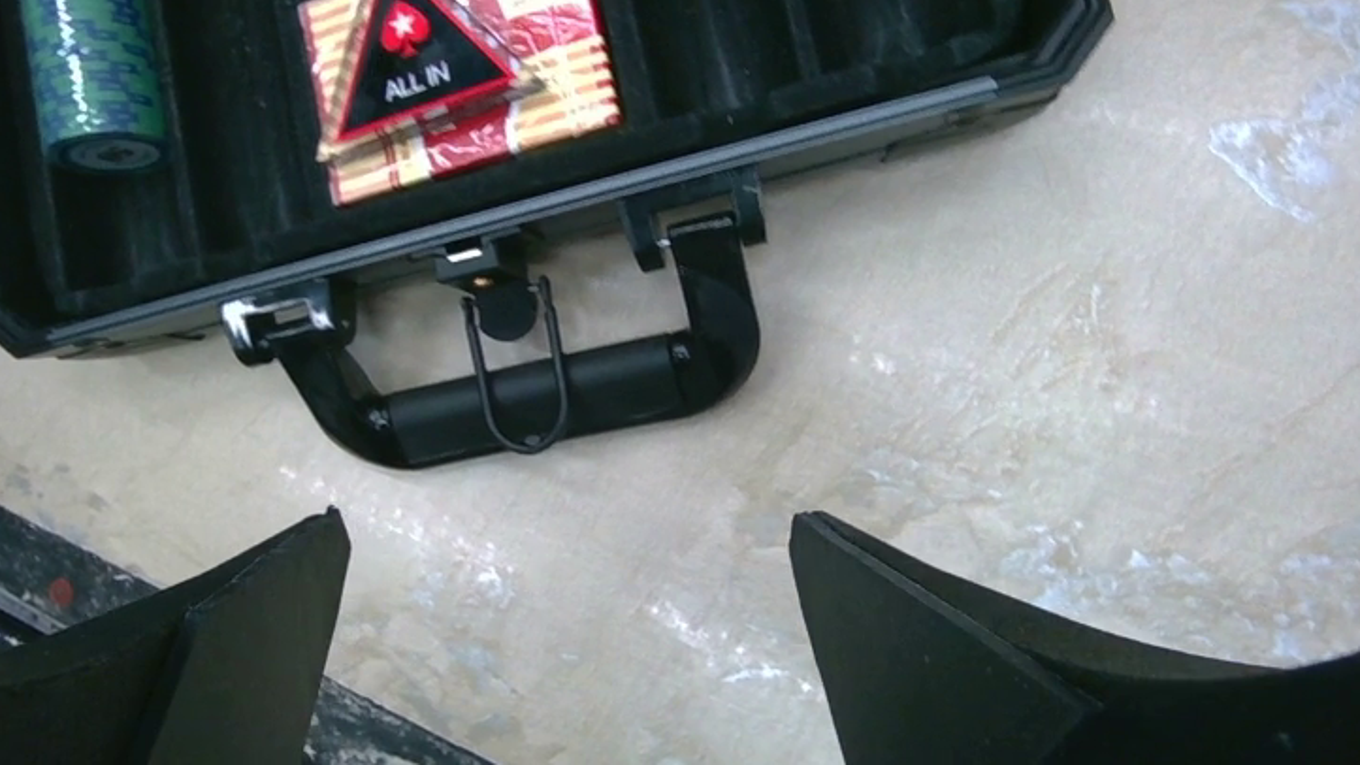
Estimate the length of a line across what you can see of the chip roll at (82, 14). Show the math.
Physical size ≈ 4.0 cm
Endpoints: (21, 23), (152, 6)
Size in pixels = √((152 - 21)² + (23 - 6)²) = 132 px
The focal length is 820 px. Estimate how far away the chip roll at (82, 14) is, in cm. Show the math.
Distance from the camera = focal length · physical size / size in pixels = 820 · 4.0 / 132 = 24.8 cm
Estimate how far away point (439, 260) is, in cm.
21.8
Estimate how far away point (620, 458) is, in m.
0.25
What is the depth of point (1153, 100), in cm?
22.2
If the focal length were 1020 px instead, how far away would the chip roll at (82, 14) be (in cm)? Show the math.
Distance from the camera = focal length · physical size / size in pixels = 1020 · 4.0 / 132 = 30.9 cm
